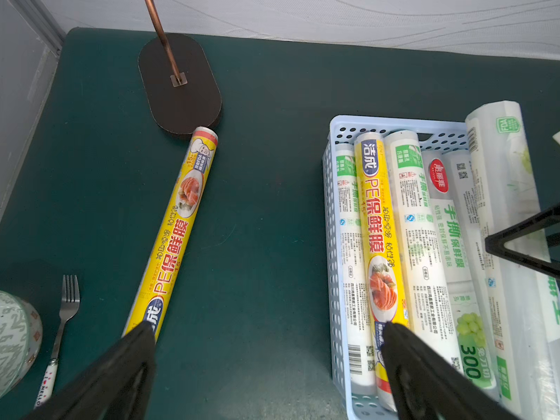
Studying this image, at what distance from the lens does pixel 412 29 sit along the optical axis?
0.458 meters

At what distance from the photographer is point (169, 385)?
0.291 metres

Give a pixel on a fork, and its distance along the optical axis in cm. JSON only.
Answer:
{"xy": [65, 316], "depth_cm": 30.1}

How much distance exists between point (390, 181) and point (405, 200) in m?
0.035

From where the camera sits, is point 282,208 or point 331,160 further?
point 282,208

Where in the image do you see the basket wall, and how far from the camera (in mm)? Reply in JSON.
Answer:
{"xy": [334, 218], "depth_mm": 310}

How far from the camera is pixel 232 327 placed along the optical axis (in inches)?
12.39

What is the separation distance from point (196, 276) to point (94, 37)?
0.491m

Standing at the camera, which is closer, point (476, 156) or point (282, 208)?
point (476, 156)

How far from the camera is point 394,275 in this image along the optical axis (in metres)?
0.273

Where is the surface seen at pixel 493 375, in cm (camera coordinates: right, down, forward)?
(23.9, 17.3, 27.5)

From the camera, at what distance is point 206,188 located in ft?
1.209

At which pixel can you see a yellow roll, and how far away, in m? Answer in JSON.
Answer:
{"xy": [378, 236], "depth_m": 0.289}

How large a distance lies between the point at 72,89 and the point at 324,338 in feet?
1.877

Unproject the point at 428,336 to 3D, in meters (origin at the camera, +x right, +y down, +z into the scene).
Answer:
(0.154, 0.124, 0.253)

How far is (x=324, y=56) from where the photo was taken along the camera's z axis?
467 millimetres

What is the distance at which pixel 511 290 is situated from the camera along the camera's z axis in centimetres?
22.3

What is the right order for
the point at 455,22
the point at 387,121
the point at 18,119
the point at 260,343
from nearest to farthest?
1. the point at 260,343
2. the point at 387,121
3. the point at 18,119
4. the point at 455,22

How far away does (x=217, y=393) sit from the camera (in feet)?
0.959

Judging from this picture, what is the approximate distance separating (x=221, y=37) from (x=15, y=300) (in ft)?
1.652
